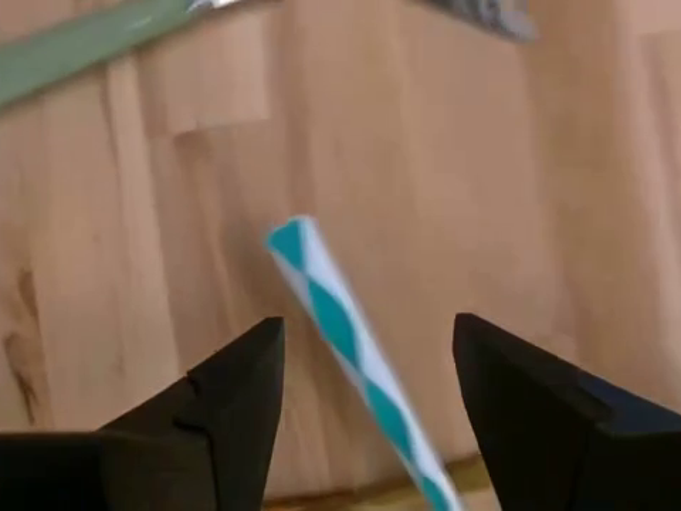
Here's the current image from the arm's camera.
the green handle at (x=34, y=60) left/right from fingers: 11.0cm to the left
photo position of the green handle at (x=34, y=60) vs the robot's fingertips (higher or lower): higher
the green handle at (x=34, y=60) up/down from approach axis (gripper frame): 6.4cm up
